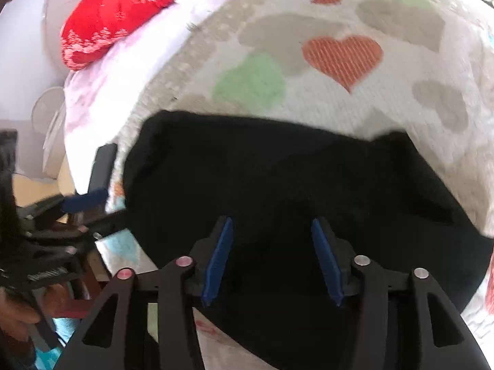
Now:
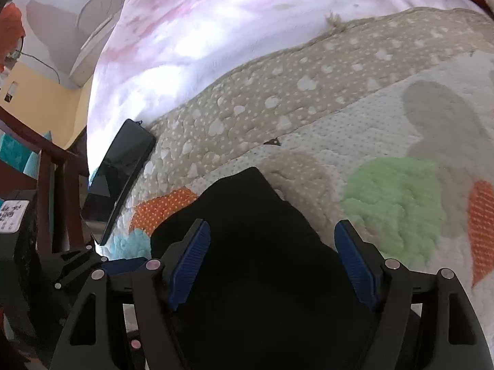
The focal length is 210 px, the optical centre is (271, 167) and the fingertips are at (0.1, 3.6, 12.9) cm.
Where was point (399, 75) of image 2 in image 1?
[234, 29]
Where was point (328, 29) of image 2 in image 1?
[190, 33]
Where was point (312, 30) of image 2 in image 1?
[182, 40]
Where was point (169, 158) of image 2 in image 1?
[127, 147]
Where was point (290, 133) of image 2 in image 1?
[180, 91]
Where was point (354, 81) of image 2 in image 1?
[208, 48]
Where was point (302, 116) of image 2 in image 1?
[184, 80]
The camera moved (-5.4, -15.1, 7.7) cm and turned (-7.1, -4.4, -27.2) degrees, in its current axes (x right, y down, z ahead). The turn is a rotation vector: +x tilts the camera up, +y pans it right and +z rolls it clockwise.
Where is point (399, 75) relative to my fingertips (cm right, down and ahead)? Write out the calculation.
In image 1: (234, 29)
Lens distortion: too large to triangulate
Depth by eye ≈ 16.5 cm
Right of the camera ≈ 12.7 cm
Down from the camera ≈ -9.1 cm
From the fingertips = (right, down, depth) - fingertips = (12.7, -9.1, 16.5) - (0.1, 3.6, 12.9) = (12.6, -12.7, 3.6) cm
Between the fingers? no
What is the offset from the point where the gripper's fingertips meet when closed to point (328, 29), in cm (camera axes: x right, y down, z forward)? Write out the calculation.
In image 1: (190, 33)
Lens distortion: too large to triangulate
Depth by eye ≈ 19.5 cm
Right of the camera ≈ 6.5 cm
Down from the camera ≈ -15.7 cm
From the fingertips = (right, down, depth) - fingertips = (6.5, -15.7, 19.5) - (0.1, 3.6, 12.9) = (6.4, -19.3, 6.6) cm
Between the fingers? no
